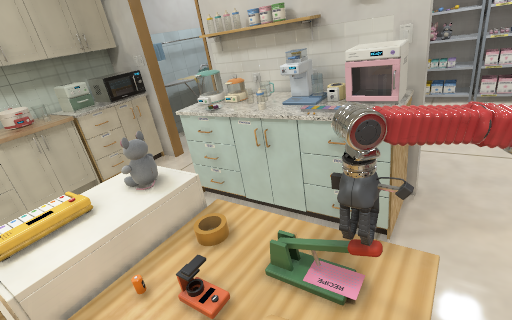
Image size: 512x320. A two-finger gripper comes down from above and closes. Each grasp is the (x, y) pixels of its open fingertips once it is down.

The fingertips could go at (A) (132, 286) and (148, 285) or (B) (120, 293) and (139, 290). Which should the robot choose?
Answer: A

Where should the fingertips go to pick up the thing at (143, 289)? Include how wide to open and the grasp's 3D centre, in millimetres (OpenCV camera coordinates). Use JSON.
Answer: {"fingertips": [[131, 291], [148, 281]], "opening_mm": 47, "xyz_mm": [-309, 337, 772]}

